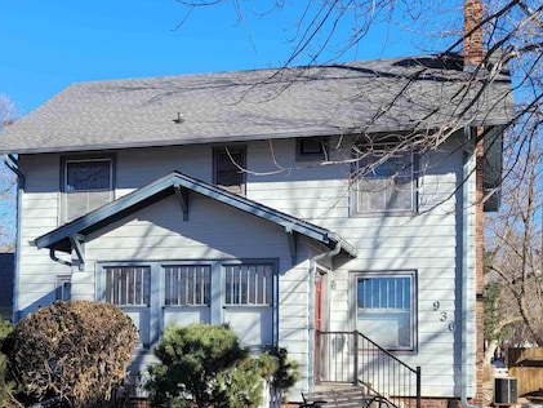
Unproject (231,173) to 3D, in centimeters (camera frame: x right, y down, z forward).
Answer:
(-82, -62, 1636)

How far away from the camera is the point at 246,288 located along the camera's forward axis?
13.7 m

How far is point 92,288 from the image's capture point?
46.8 ft

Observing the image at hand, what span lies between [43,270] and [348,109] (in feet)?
24.0

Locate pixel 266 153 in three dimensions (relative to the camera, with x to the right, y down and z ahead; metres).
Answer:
(-0.11, -1.03, 16.18)

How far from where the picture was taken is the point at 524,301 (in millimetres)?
32257

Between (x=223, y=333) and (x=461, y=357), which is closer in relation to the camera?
(x=223, y=333)

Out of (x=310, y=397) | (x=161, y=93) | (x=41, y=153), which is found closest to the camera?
(x=310, y=397)

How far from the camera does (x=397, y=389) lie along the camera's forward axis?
583 inches

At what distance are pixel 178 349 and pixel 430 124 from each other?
15.6 feet

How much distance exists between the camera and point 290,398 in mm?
13307

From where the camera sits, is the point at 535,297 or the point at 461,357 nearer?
the point at 461,357

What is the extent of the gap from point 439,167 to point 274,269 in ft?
13.0

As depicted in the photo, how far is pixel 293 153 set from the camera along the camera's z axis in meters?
16.0

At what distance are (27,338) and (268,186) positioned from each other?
591cm

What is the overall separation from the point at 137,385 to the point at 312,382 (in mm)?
3029

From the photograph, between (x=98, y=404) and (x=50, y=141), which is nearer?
(x=98, y=404)

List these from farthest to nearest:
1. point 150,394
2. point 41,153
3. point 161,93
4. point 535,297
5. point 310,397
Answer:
point 535,297, point 161,93, point 41,153, point 310,397, point 150,394

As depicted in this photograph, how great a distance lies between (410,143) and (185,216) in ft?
23.1

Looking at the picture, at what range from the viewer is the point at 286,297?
13.3 metres

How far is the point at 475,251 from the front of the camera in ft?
49.4

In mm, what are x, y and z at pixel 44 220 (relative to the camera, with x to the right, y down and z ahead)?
(-4870, 345, 17028)

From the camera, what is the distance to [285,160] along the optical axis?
52.3 ft
